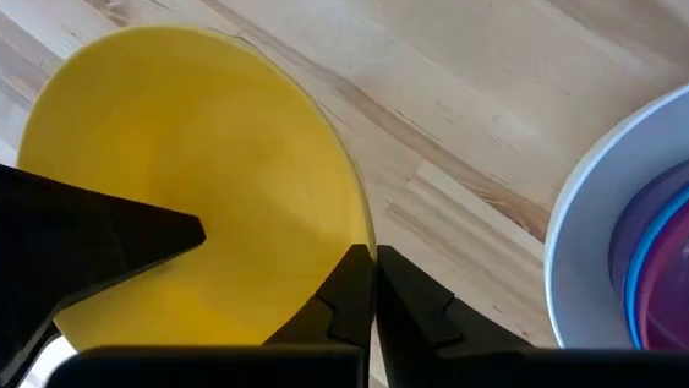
How much distance lies between the spot at (x=246, y=86) and the blue bowl at (x=636, y=260), point to point (inches)? Digits only. Don't guess: give "NOT_FOUND" if it isn't shown.
6.5

At which pixel can you see a purple bowl, and how far away, in inches? Don't guess: give "NOT_FOUND" if it isn't shown.
(x=666, y=192), 6.7 inches

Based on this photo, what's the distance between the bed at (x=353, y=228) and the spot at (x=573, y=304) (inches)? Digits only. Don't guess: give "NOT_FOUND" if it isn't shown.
NOT_FOUND

